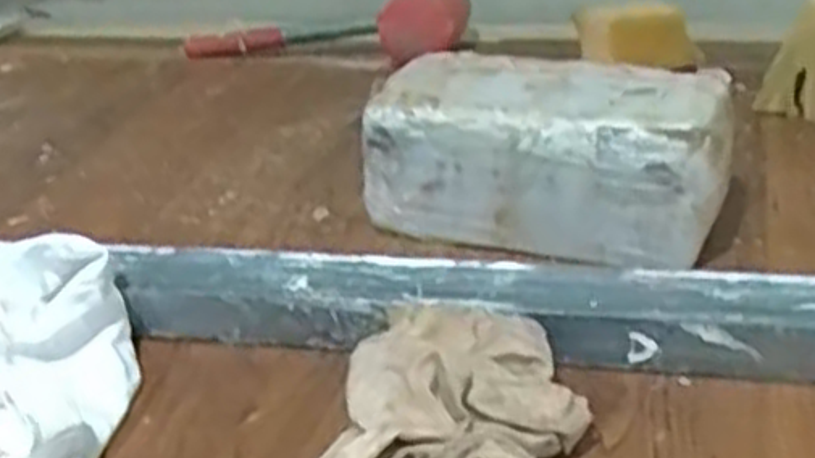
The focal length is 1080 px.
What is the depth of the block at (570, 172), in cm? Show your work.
Edges: (361, 145), (729, 172)
Physical span ≈ 25.4 cm
Span in pixels = √((729 − 361)² + (172 − 145)²) = 369 px
Depth = focal length × physical span / span in pixels = 1080 × 25.4 / 369 = 74.3 cm
